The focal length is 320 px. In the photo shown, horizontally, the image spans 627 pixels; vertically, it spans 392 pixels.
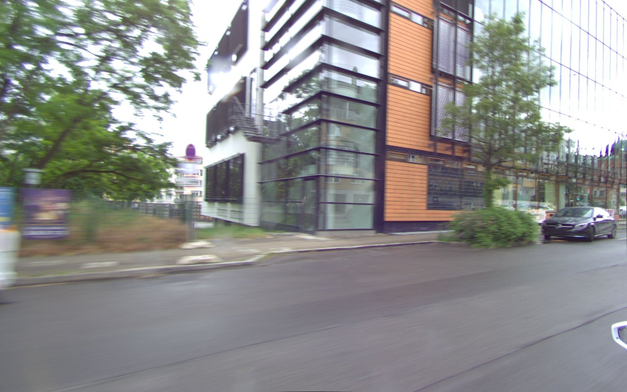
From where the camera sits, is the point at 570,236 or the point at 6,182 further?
the point at 6,182

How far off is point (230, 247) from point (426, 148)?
10773mm

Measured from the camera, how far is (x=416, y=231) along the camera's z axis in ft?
50.1

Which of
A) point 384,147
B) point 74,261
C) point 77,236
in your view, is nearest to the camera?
point 74,261

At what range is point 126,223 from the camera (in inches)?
401

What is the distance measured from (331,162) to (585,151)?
22158mm

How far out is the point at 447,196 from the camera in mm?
16666

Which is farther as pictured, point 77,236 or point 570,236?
point 570,236

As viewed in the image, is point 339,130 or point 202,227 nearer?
point 202,227

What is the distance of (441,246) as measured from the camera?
1126 cm

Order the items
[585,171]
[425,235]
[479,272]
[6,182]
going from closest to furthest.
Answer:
[479,272]
[425,235]
[585,171]
[6,182]

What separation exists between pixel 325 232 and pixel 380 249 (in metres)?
2.91

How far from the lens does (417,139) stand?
15.6 metres

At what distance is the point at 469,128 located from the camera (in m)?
11.7

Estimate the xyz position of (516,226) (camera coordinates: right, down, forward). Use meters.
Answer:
(7.31, 0.99, 11.73)

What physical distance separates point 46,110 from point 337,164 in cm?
1032

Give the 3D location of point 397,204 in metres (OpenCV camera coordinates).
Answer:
(3.82, 0.25, 14.98)

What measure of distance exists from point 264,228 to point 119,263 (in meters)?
6.74

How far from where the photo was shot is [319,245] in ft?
34.5

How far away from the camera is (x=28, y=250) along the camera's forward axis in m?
7.63

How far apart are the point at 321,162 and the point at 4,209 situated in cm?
1089

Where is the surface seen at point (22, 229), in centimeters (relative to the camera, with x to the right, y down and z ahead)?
(-701, 72, 767)

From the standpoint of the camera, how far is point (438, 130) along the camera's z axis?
1276cm
